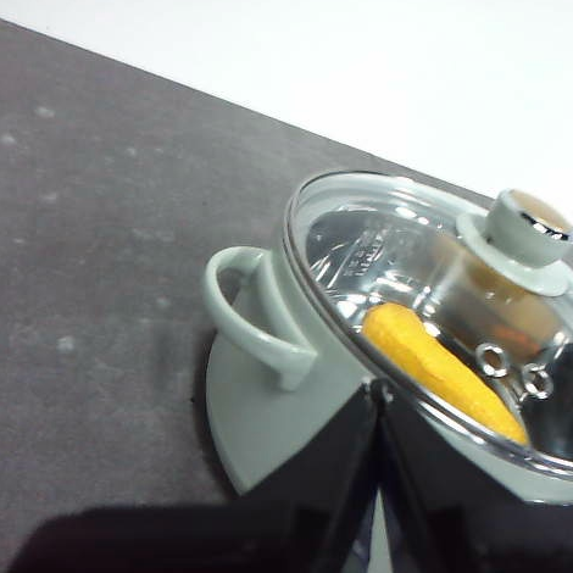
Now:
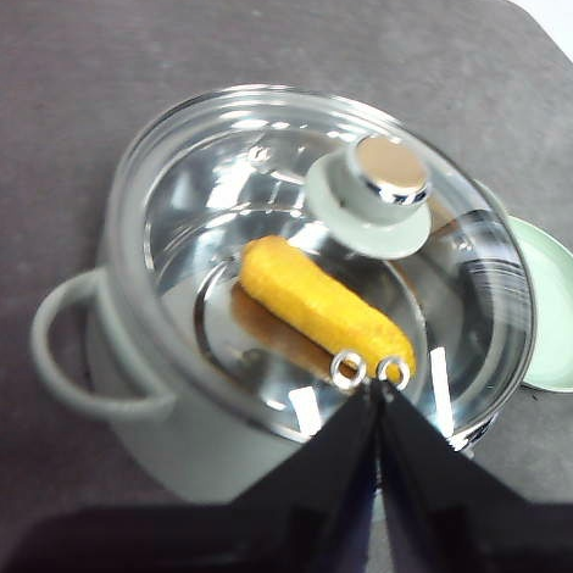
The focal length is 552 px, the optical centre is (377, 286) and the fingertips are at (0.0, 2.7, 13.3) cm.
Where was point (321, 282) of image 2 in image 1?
[438, 349]
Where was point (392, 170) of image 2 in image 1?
[543, 213]
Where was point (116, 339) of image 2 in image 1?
[272, 302]
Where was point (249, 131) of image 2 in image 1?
[394, 216]
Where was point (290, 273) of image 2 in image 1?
[411, 333]
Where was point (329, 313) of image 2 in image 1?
[445, 377]
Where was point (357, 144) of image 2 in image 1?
[511, 192]
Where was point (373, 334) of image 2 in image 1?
[488, 407]
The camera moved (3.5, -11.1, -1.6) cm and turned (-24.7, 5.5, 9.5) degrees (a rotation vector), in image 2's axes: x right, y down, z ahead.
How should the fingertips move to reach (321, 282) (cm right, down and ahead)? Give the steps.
Match in image 1: (438, 349)
Lens distortion: small
Without the rotation = (438, 349) rotated by (24.7, -5.5, -9.5) degrees = (375, 99)
Parallax in y = 99 - 282 = -183 px
Pixels from centre = 99 - 286 = -187 px
Depth = (focal length * move down - pixels from centre * move ahead) / parallax = (552 * (-11.1) - (-187) * (-1.6)) / (-183) = (-6127.2 - 299.2) / (-183) = -6426.4 / (-183) = 35.1 cm
Right of the camera = (x - centre x) * depth / focal length = (321 - 377) * 35.1 / 552 = -3.6 cm
Down from the camera = (y - centre y) * depth / focal length = (282 - 286) * 35.1 / 552 = -0.3 cm
From the fingertips = (right, down, depth) - fingertips = (-3.6, -0.3, 35.1) - (0.0, 2.7, 13.3) = (-3.6, -3.0, 21.8) cm
Between the fingers? no
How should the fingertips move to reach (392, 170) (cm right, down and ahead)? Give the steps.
Match in image 1: (543, 213)
Lens distortion: small
Without the rotation = (543, 213) rotated by (24.7, -5.5, -9.5) degrees = (472, -84)
Parallax in y = -84 - 170 = -254 px
Pixels from centre = -84 - 286 = -370 px
Depth = (focal length * move down - pixels from centre * move ahead) / parallax = (552 * (-11.1) - (-370) * (-1.6)) / (-254) = (-6127.2 - 592) / (-254) = -6719.2 / (-254) = 26.5 cm
Right of the camera = (x - centre x) * depth / focal length = (392 - 377) * 26.5 / 552 = 0.7 cm
Down from the camera = (y - centre y) * depth / focal length = (170 - 286) * 26.5 / 552 = -5.6 cm
From the fingertips = (right, down, depth) - fingertips = (0.7, -5.6, 26.5) - (0.0, 2.7, 13.3) = (0.7, -8.3, 13.2) cm
Between the fingers? no
